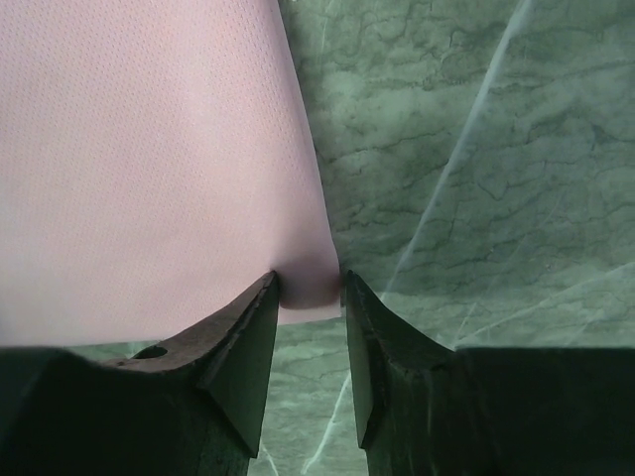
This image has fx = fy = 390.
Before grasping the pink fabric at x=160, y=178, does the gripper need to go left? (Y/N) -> Y
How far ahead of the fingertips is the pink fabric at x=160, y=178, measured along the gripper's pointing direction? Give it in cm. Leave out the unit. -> 1.8
